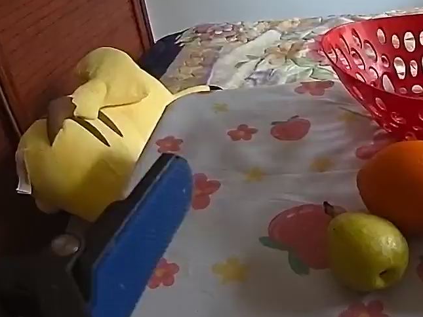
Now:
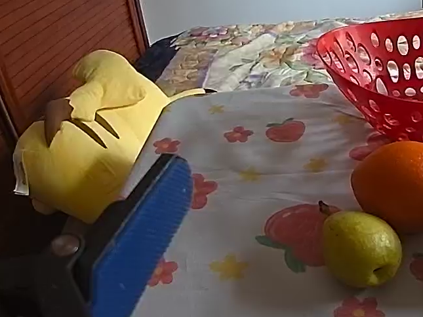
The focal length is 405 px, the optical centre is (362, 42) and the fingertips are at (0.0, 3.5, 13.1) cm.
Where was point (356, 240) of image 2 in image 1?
[362, 242]
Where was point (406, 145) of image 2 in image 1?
[413, 144]
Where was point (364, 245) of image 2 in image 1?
[370, 247]
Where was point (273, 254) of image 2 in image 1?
[276, 256]
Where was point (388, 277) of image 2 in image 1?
[394, 280]
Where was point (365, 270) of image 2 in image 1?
[371, 273]
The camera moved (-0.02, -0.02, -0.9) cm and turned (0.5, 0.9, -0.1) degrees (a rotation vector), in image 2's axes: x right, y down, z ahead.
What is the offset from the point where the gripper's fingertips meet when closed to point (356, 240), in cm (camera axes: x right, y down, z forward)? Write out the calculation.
Same point in image 1: (362, 242)
Lens distortion: too large to triangulate
Depth ≈ 25.6 cm
Right of the camera ≈ -0.4 cm
Down from the camera ≈ 13.7 cm
From the fingertips = (right, down, depth) - fingertips = (-0.4, 13.7, 25.6) - (0.0, 3.5, 13.1) = (-0.4, 10.2, 12.5) cm
Between the fingers? no
